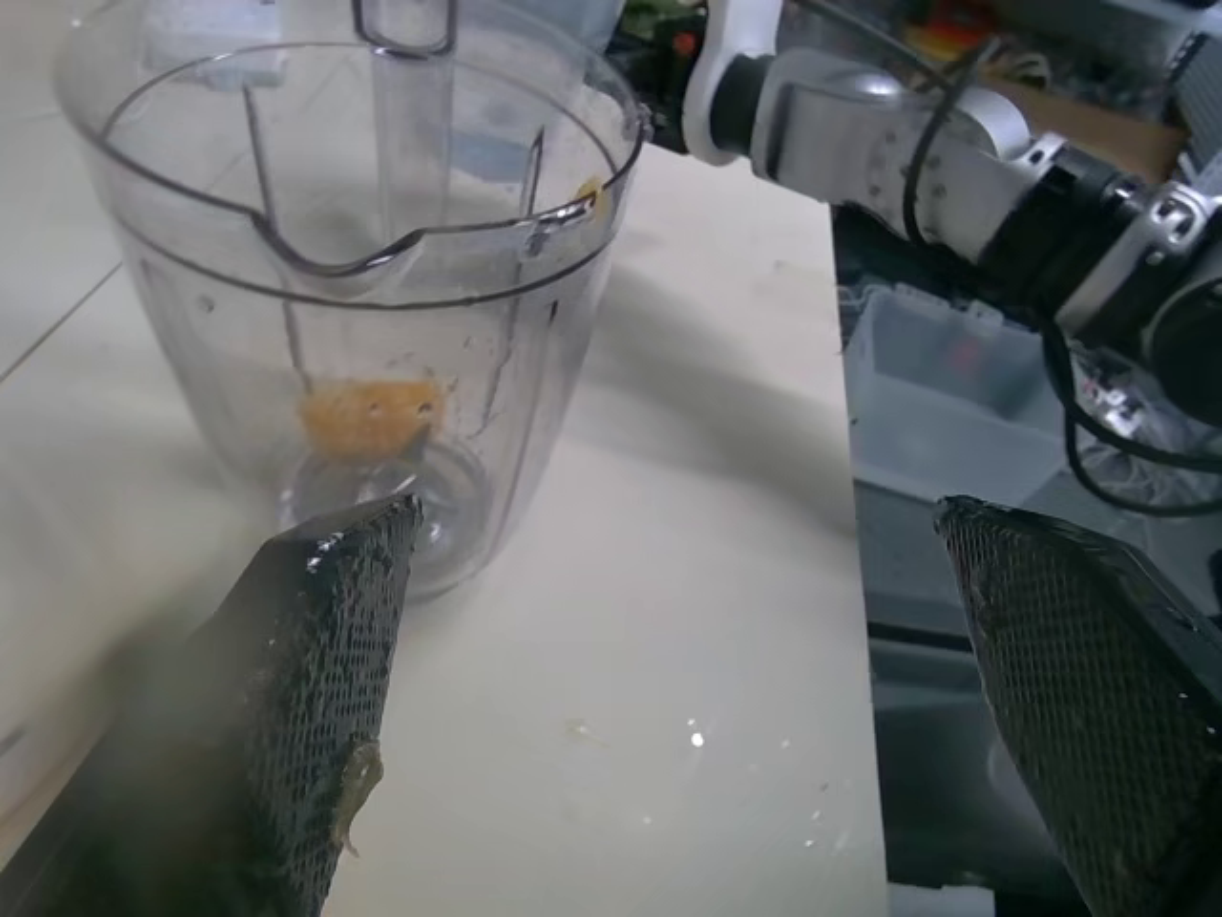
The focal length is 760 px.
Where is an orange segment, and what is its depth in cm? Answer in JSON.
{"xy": [358, 421], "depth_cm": 17.8}
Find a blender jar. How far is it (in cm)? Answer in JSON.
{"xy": [319, 323], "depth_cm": 14.2}
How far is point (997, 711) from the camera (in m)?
0.09
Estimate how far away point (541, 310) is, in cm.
16.9
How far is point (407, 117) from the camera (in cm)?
23.1
